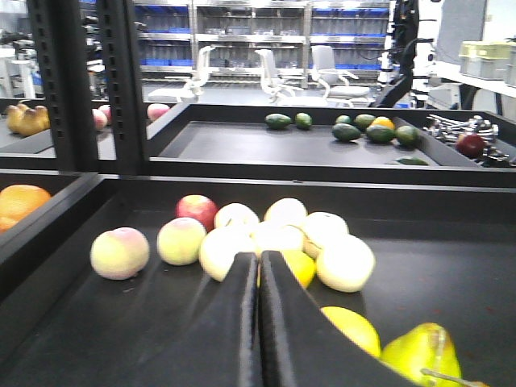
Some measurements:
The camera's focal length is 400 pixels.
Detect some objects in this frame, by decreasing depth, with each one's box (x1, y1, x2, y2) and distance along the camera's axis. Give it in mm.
green avocado: [294, 113, 312, 130]; 1486 mm
green avocado: [335, 115, 352, 124]; 1480 mm
green avocado: [264, 113, 292, 130]; 1476 mm
green avocado: [354, 114, 376, 131]; 1462 mm
orange fruit: [371, 116, 395, 130]; 1379 mm
brown pear: [6, 105, 23, 133]; 1370 mm
green avocado: [332, 123, 361, 142]; 1333 mm
green avocado: [366, 125, 395, 144]; 1329 mm
brown pear: [19, 109, 44, 136]; 1328 mm
red apple: [456, 133, 485, 158]; 1162 mm
red apple: [176, 194, 218, 232]; 711 mm
orange fruit: [0, 185, 51, 232]; 692 mm
yellow lemon: [321, 306, 381, 358]; 440 mm
yellow pear: [381, 322, 461, 387]; 391 mm

